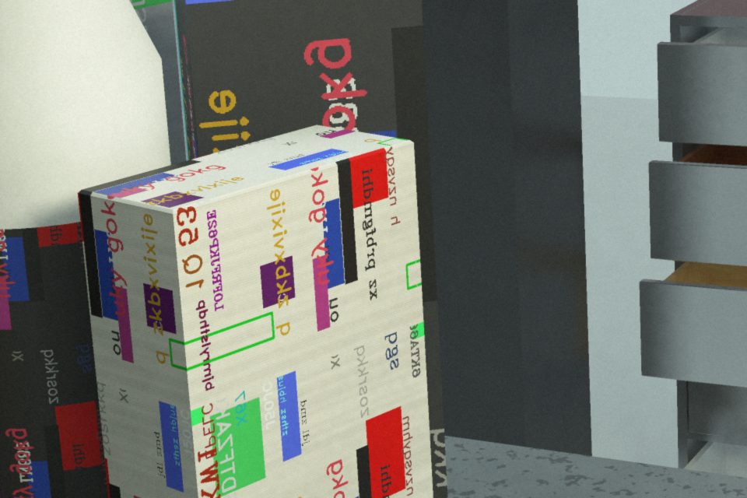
(1) Less than 400 cm between the lens and the spot at (693, 110)?
Solution: Yep.
(2) I want to know how far the spot at (325, 393) is from the camera.
Solution: 55.7 cm.
(3) I need to know: is the spot at (600, 187) nearer the camera than the spot at (96, 72) is?
Solution: Nope.
